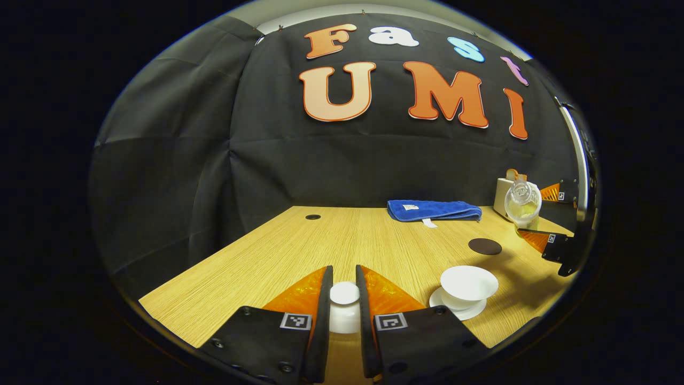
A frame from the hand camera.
[request] Now determine: the spot at pixel (441,83) or the white teacup lid at (344,300), which is farther from the camera?
[reply] spot at pixel (441,83)
[request] Can you tell if the wooden table at (299,246) is more than 20 cm away from the camera? (Y/N)
[reply] Y
[request] What's the as-the-crow-flies distance from the wooden table at (299,246) to the spot at pixel (351,117), in cm? Number only.
[reply] 54.5
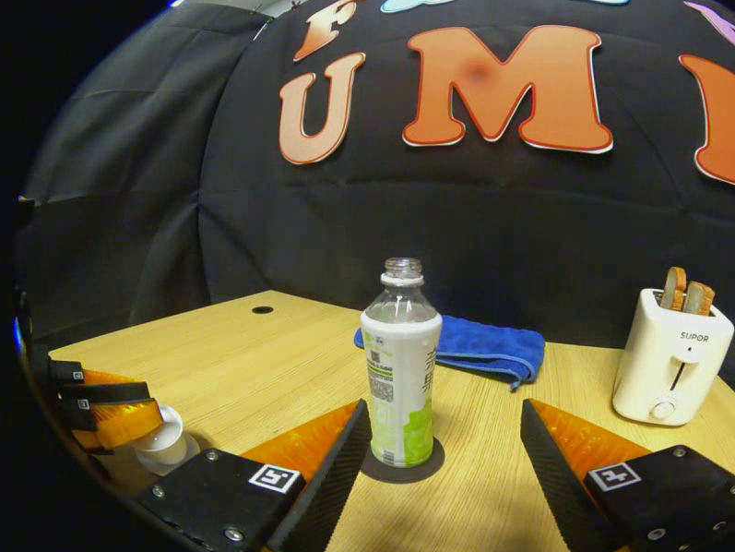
[request] Now determine: the spot at pixel (282,137) or the spot at pixel (365,60), which is farther from the camera?
[reply] spot at pixel (282,137)
[request] Can you tell if the spot at pixel (483,364) is more than 50 cm away from the camera? (Y/N)
[reply] N
[request] What's the as-the-crow-flies distance from the spot at pixel (282,137) to the spot at pixel (483,364), in cm? Number only.
[reply] 69.7
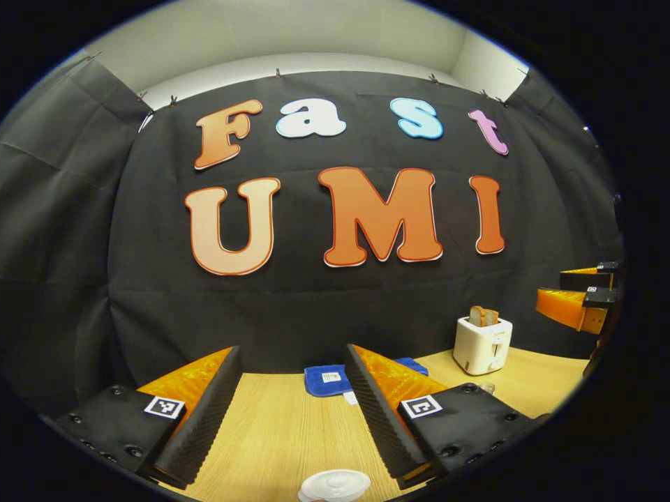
[request] Now determine: the spot at pixel (281,233) or the spot at pixel (227,398), which is farther from the camera?
[reply] spot at pixel (281,233)
[request] Can you tell if the spot at pixel (175,317) is more than 29 cm away from the camera? (Y/N)
[reply] Y
[request] What's the as-the-crow-flies distance from the spot at pixel (281,233) to the spot at pixel (179,298), in cm? Number only.
[reply] 40.0
